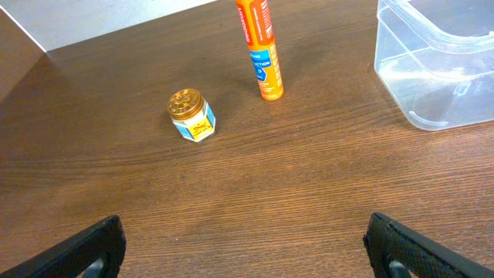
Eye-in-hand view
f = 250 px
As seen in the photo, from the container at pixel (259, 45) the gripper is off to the left.
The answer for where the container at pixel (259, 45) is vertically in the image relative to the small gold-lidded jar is up.
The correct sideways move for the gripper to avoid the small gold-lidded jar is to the right.
